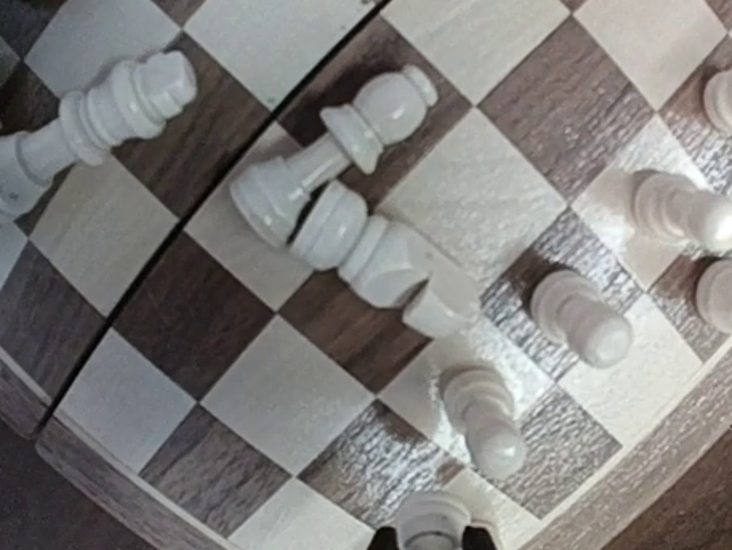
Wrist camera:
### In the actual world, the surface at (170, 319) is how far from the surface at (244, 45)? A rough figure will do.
They're about 0.06m apart.

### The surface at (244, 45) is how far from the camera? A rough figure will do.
I'd estimate 0.10m.

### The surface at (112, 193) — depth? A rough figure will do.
I'd estimate 0.11m.

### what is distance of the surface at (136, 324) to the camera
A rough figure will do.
It's 0.12m away.

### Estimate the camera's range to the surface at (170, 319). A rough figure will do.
I'd estimate 0.12m.

